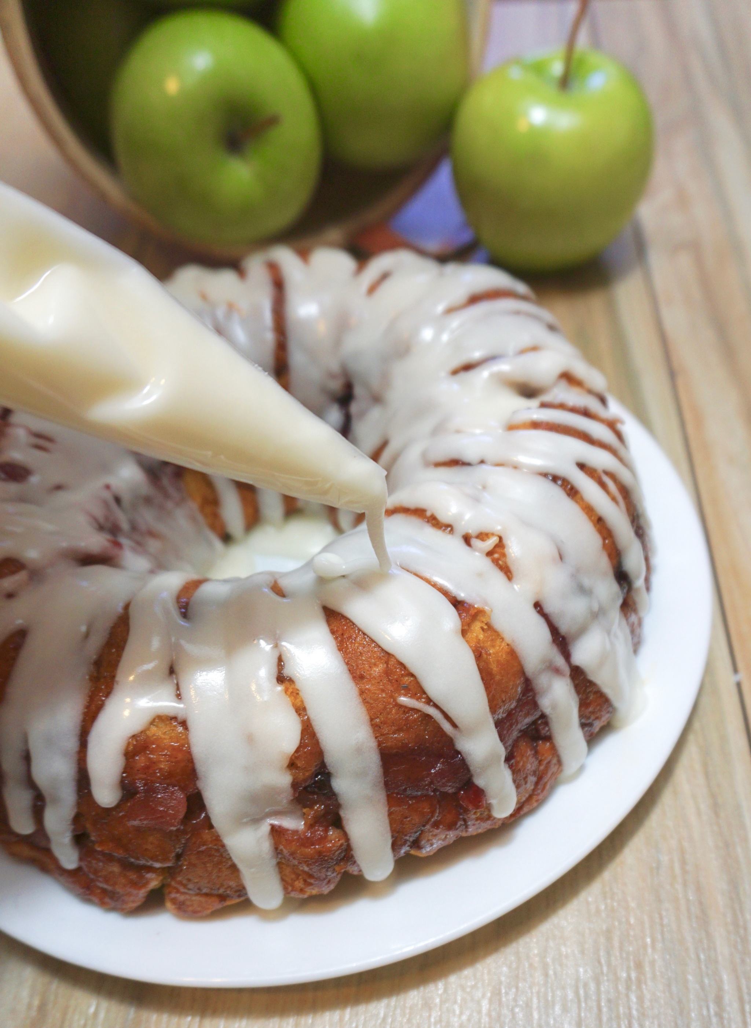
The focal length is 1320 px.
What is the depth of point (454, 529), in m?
0.313
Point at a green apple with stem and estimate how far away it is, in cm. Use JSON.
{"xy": [216, 128], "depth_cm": 41.2}
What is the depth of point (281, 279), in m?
0.385
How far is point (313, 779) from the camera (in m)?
0.298
